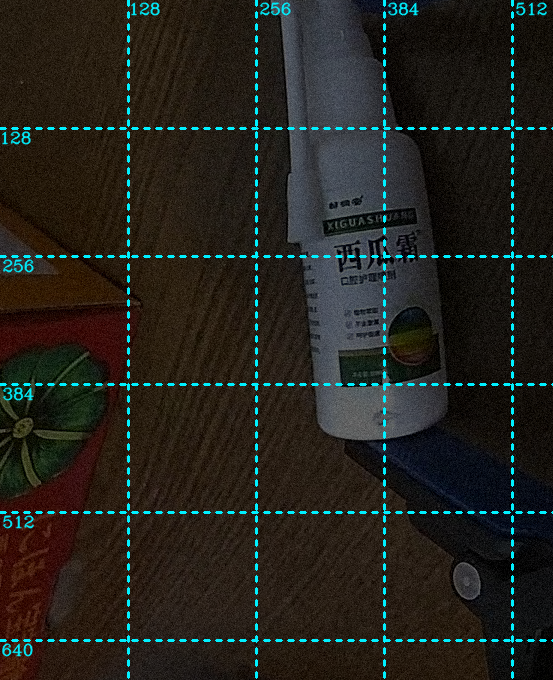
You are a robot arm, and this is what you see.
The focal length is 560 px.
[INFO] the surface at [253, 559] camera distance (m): 0.163
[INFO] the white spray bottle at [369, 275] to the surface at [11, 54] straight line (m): 0.185
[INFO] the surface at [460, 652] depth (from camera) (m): 0.131
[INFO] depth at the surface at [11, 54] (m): 0.190
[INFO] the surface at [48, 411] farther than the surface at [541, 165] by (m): 0.048
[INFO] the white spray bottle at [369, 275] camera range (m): 0.103
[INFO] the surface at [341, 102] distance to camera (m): 0.102
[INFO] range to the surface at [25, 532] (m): 0.174
